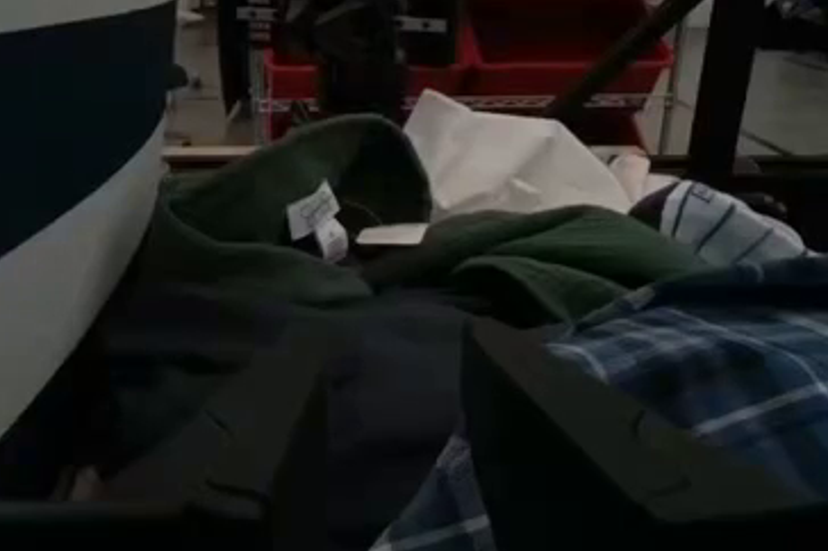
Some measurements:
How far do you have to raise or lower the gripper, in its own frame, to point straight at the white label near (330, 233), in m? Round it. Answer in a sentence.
For the arm to point straight at the white label near (330, 233), its up/down shift in gripper coordinates is 0.08 metres down.
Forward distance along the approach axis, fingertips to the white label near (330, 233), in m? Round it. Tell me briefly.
Estimated 0.26 metres.
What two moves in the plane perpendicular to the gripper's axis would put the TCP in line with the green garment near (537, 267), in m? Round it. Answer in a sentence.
It's 0.08 metres to the right and 0.08 metres down.
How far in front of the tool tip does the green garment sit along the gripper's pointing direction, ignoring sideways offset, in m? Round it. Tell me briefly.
0.21 metres forward.
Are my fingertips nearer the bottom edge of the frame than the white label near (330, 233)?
Yep.
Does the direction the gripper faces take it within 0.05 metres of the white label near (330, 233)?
Nope.
